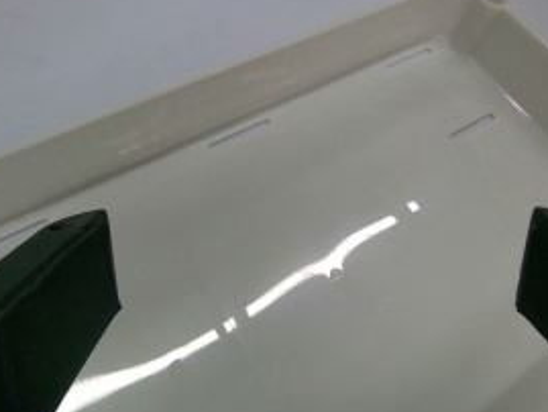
1. The surface at x=418, y=196 and the glossy tray floor located at x=300, y=188: distance (inches)? Just the number.
2.3
2. The surface at x=72, y=149 and the surface at x=106, y=292: distance (inches)? Just the number.
4.9
3. The surface at x=139, y=33 and the surface at x=546, y=200: distance (inches)? Just the number.
9.4
4. The surface at x=82, y=378 and the surface at x=375, y=406: distance (inches)? Just the number.
4.6
5. For this image, determine the depth of the surface at x=546, y=200. [inches] Just the number.
9.0
6. What distance is the surface at x=82, y=378 from the camera at (inches)? Just the number.
6.8
7. Say the depth of the surface at x=139, y=33. [inches] Just the number.
9.9
8. Find the depth of the surface at x=375, y=406. [inches] Just the number.
7.0
